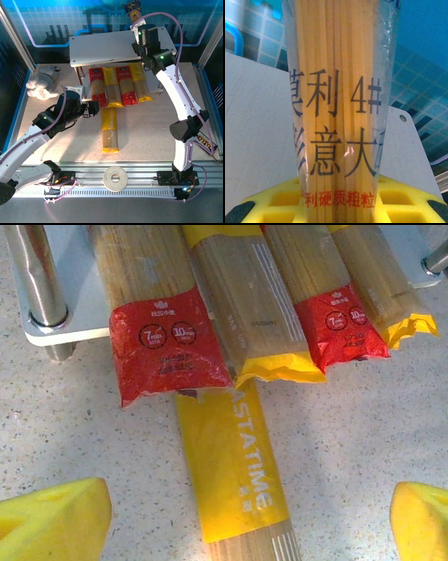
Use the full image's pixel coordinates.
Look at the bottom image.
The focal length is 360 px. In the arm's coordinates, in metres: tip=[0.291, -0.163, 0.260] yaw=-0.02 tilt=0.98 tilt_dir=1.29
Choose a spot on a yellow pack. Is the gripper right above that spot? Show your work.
Yellow pack: at (226, 470)
Where the gripper would land: (147, 528)
Gap right in the image ~ 0.060 m
Gap up in the image ~ 0.048 m
Image right, in the arm's axes = (cos(yaw), sin(yaw)) = (cos(-0.02), sin(-0.02)) = (1.000, -0.020)
Image up, in the arm's axes = (-sin(yaw), cos(yaw)) = (0.020, 1.000)
Move = gap right * image right + gap up * image up = 0.060 * (1.000, -0.020) + 0.048 * (0.020, 1.000) = (0.061, 0.047) m
Goal = tip + move = (0.291, -0.163) + (0.061, 0.047) = (0.352, -0.116) m
Distance to move = sqrt(0.061**2 + 0.047**2) = 0.077 m
Lined up (within 0.02 m)? 0.077 >= 0.02, so no
